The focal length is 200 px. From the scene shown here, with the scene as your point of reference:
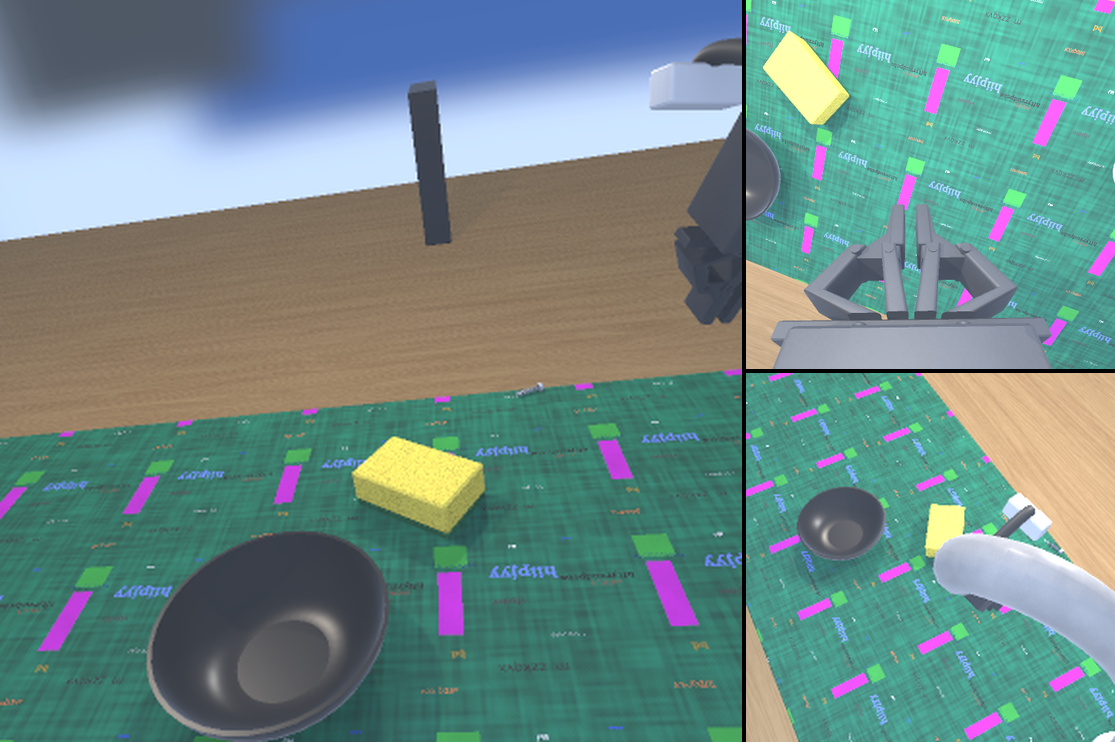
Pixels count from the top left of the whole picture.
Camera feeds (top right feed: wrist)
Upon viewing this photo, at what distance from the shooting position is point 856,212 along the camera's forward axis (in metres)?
0.337

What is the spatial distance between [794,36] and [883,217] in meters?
0.282

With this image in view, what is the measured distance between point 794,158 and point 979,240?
1.114 ft

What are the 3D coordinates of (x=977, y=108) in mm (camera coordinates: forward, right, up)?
(283, 64, 104)

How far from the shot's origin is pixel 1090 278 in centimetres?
33.4

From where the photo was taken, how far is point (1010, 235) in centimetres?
32.6

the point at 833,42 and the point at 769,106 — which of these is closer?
the point at 833,42

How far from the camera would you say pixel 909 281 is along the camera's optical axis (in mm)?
364

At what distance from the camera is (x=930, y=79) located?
0.911 ft

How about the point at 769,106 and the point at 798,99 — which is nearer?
the point at 798,99

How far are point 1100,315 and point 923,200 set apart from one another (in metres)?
0.339

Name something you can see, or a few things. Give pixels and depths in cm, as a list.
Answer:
- sponge (806, 80): 25.4 cm

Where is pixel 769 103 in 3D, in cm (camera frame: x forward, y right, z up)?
(30.1, -26.4, 13.1)

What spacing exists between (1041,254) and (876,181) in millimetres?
284

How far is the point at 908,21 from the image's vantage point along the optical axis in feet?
0.859

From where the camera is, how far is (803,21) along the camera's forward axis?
269mm

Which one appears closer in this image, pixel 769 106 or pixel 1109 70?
pixel 1109 70

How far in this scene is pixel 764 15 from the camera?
269 mm
